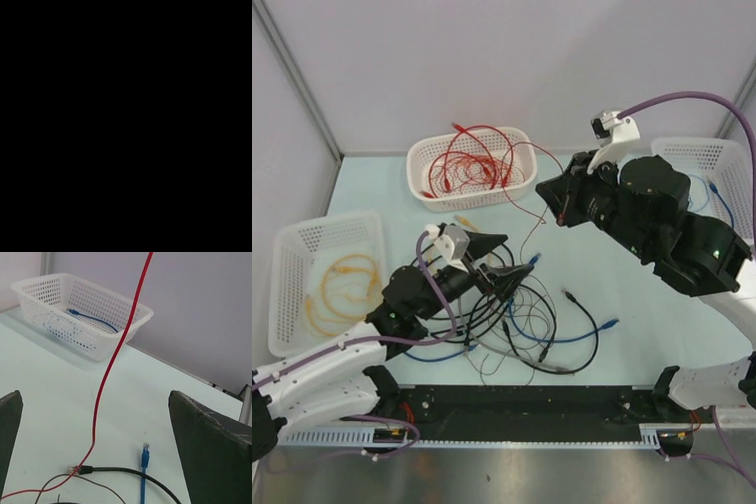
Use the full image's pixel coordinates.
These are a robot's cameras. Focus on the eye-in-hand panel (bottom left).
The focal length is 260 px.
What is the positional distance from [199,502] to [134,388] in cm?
52.2

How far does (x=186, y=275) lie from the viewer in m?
0.701

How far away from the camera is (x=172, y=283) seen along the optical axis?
726mm

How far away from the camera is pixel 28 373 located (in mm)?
572

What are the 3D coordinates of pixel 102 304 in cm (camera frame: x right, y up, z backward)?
(-7.7, 23.7, -82.5)

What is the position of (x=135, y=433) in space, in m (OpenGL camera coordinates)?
(0.018, -0.109, -0.527)

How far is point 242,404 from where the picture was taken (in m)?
0.698

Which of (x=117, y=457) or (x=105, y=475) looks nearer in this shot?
(x=105, y=475)

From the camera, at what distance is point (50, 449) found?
1.456 ft

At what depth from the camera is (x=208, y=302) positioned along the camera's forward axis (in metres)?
0.710

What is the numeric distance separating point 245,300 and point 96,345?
15.24 inches

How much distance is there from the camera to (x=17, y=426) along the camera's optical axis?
13.6cm

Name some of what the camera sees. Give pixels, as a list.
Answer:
- thin red cable [112, 362]

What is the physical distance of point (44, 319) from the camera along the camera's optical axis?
0.669 metres

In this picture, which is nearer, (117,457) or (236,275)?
(117,457)

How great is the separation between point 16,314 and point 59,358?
0.240m

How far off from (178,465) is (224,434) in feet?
1.427

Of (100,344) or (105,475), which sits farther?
(100,344)
